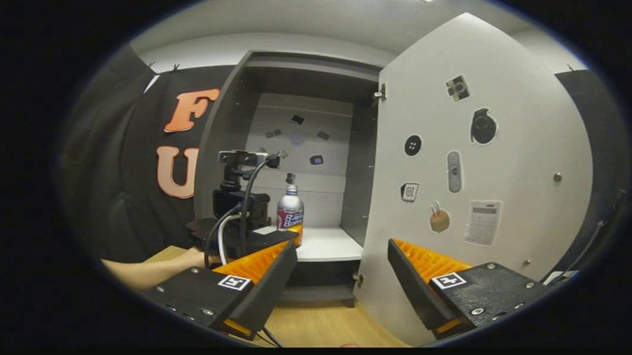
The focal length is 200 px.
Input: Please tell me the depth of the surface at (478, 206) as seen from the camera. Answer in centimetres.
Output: 15 centimeters
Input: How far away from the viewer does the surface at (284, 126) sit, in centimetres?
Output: 74 centimeters
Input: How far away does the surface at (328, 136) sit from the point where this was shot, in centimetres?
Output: 77 centimeters
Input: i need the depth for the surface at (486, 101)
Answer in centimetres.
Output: 13 centimeters
